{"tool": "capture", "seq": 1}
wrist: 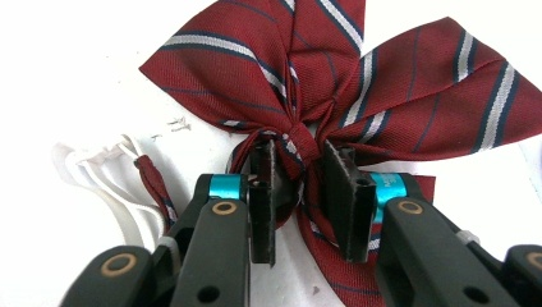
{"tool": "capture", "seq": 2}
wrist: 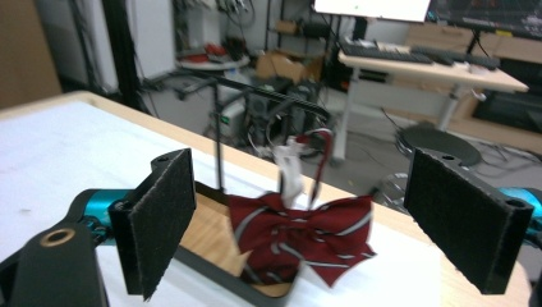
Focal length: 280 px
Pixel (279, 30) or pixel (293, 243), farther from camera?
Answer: Pixel (279, 30)
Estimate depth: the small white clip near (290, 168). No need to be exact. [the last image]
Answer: About 25 cm
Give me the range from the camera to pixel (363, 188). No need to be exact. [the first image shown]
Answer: About 7 cm
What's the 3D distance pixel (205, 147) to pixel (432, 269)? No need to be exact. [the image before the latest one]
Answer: About 8 cm
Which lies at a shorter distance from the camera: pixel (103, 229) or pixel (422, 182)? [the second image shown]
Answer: Pixel (103, 229)
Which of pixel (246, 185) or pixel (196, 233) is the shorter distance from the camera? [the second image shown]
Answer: Pixel (196, 233)
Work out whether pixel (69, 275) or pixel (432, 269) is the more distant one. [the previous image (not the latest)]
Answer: Pixel (69, 275)
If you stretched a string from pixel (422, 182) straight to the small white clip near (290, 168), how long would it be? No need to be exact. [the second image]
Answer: About 16 cm
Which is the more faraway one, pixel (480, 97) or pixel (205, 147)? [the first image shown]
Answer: Pixel (205, 147)
